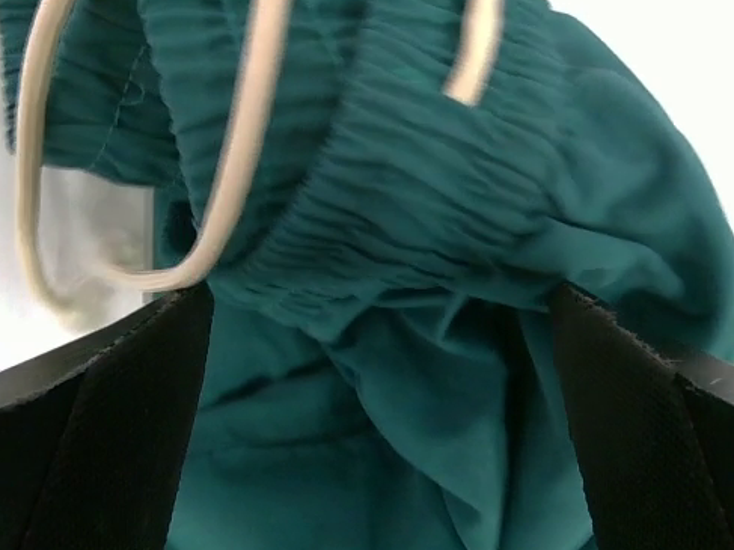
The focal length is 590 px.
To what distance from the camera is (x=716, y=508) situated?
0.07 m

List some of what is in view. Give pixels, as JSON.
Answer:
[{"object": "teal waistband", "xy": [401, 165]}]

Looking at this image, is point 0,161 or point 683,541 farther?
point 0,161

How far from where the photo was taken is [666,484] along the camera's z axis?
8.7 cm

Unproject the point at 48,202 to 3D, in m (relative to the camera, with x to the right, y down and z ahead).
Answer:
(-0.113, -0.026, 0.202)

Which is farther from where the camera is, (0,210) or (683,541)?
(0,210)

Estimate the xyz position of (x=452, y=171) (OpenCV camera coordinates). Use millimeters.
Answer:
(20, -25, 138)

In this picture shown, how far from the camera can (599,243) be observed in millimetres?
142

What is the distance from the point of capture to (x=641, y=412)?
9.6cm

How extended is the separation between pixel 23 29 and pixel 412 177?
0.12m

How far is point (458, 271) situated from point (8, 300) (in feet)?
0.52

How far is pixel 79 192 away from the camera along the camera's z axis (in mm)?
205

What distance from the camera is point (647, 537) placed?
0.307 ft

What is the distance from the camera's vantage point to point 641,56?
0.35 m

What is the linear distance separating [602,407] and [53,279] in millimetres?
188

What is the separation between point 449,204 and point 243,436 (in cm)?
13.0

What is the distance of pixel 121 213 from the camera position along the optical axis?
0.21m

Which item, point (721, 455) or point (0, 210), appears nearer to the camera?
point (721, 455)
